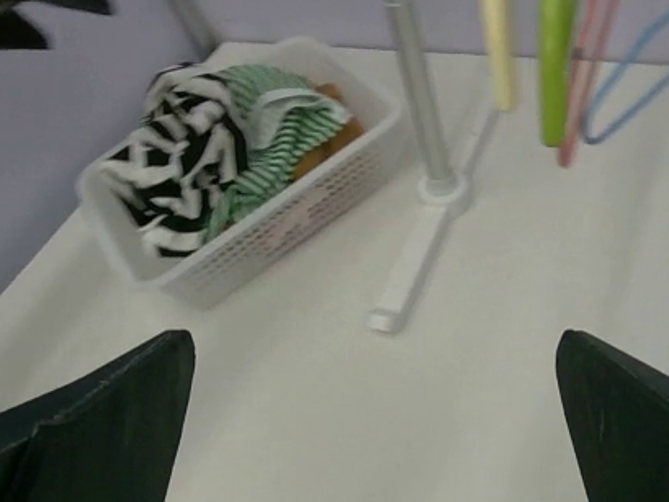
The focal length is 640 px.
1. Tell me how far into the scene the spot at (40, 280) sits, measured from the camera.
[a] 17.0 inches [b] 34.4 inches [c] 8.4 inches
[b]
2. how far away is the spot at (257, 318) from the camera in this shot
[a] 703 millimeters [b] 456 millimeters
[a]
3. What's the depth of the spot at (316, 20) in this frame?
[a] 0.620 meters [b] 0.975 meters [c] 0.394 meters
[b]
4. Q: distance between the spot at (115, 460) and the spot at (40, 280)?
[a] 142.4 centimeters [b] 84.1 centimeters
[b]
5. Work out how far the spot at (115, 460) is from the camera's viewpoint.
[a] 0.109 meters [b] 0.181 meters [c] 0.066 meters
[a]
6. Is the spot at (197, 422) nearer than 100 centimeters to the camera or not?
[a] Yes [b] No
[a]
